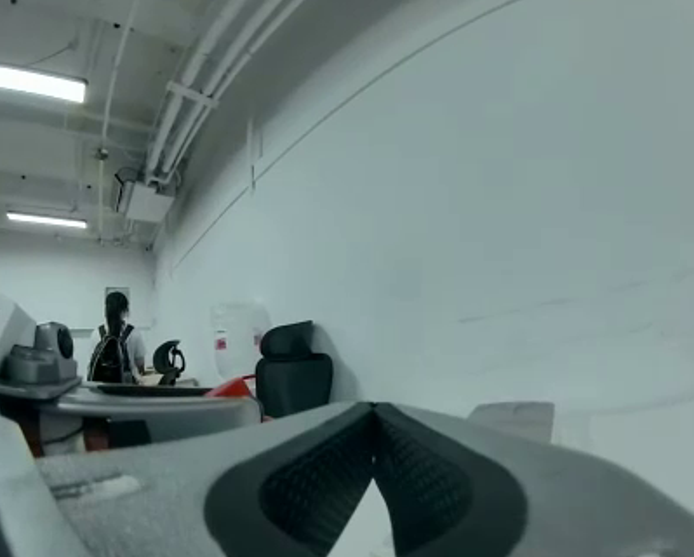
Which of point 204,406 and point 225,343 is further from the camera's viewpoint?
point 225,343

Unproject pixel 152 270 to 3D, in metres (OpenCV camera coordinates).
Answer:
(-3.825, -0.133, 4.626)

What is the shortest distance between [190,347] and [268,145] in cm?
221.6

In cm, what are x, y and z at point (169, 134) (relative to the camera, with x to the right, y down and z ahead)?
(-164.2, -127.6, 200.9)

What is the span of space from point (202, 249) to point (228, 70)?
157.4 cm

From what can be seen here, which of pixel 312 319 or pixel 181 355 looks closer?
pixel 312 319

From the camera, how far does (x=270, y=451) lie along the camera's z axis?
67 mm

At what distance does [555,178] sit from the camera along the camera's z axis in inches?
22.05

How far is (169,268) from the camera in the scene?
347.1 centimetres

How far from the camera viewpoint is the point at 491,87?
677 millimetres

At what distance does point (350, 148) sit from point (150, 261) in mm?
5239

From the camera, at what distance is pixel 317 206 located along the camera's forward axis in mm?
1230

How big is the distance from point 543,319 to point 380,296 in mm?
547

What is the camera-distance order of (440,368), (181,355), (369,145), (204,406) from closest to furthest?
(204,406), (440,368), (369,145), (181,355)

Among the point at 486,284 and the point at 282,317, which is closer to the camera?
the point at 486,284

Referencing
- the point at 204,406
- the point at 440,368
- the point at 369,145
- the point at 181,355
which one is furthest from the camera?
the point at 181,355

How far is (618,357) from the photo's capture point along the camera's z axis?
437 millimetres

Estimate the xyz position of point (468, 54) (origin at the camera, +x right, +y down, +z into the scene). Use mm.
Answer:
(428, -832, 724)

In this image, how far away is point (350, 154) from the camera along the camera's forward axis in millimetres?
1099

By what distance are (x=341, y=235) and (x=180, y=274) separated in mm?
2768

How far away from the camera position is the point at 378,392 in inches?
37.11

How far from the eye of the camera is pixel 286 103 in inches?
60.54

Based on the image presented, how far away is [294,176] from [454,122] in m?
0.894
